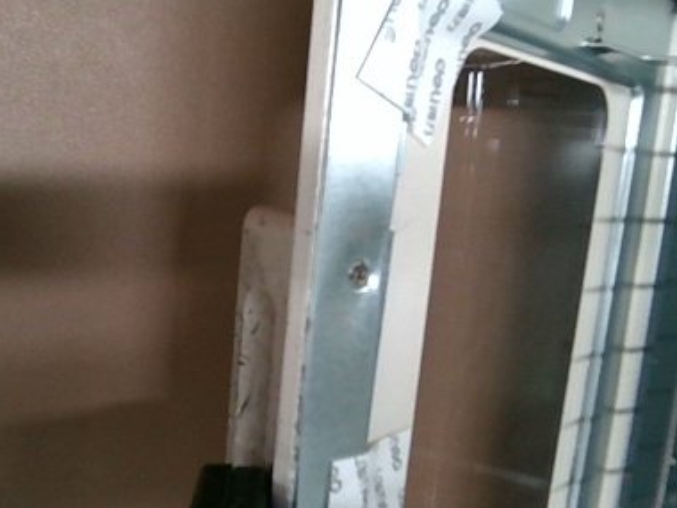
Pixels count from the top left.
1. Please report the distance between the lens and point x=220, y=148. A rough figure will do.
Maybe 215 mm.
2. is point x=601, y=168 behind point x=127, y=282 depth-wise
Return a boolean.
true
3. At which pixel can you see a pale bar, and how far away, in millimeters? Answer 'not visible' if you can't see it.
x=257, y=318, 161 mm
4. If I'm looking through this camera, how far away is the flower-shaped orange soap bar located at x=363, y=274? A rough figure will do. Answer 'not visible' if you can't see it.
not visible
